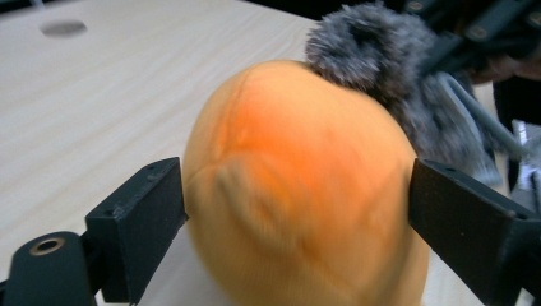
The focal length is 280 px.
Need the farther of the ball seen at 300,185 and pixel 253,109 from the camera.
pixel 253,109
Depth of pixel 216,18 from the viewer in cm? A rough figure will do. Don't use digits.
forty-two centimetres
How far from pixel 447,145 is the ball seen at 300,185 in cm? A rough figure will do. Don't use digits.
eight centimetres
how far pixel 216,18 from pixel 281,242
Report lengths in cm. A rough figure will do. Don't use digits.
forty-two centimetres
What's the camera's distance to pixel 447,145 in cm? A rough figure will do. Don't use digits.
twelve centimetres
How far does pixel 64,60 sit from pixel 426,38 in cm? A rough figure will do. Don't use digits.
thirty-five centimetres
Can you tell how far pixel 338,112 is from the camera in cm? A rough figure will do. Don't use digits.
eleven centimetres
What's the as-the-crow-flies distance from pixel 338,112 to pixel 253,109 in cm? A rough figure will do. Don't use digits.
three centimetres
